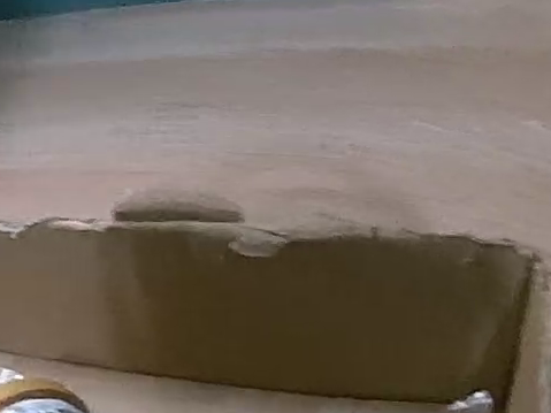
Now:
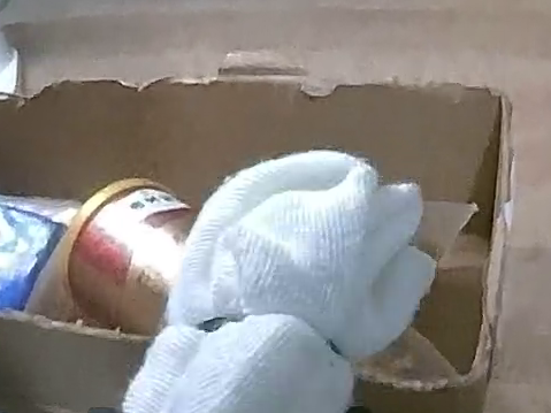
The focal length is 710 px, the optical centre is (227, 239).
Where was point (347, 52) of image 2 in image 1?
[305, 113]
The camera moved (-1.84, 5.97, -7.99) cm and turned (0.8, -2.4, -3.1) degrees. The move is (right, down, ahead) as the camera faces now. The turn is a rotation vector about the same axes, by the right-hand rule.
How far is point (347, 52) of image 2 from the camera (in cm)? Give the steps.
In image 1: (305, 113)
Lens distortion: too large to triangulate
Depth ≈ 41.2 cm
